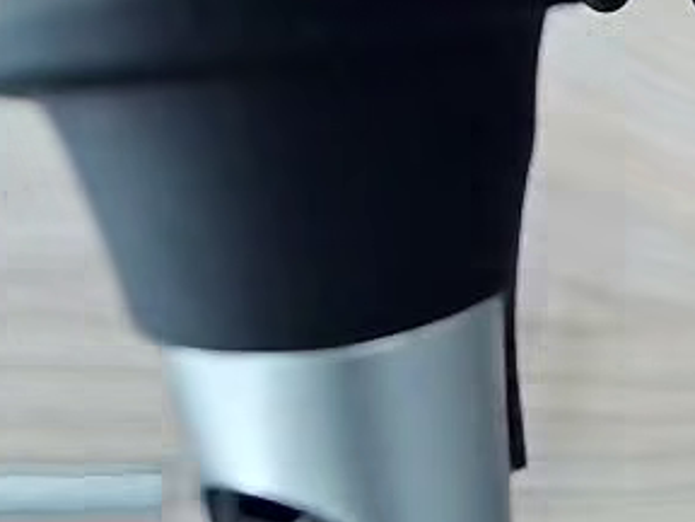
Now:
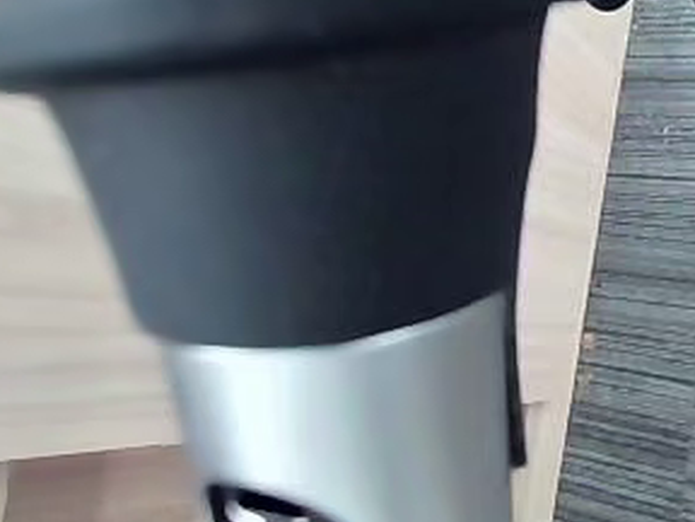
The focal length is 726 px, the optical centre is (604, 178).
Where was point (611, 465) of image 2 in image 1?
out of view
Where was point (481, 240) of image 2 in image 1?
on the gripper
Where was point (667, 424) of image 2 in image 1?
out of view
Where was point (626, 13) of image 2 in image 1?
out of view
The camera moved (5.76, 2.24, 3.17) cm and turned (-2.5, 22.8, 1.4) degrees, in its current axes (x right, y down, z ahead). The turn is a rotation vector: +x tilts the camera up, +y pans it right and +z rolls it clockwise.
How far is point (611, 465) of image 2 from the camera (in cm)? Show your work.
Same point in image 1: out of view, so can't triangulate
Estimated depth ≈ 65.2 cm
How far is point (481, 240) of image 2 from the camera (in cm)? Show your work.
Same point in image 1: it moves with the camera, so can't triangulate
Estimated depth ≈ 6.0 cm
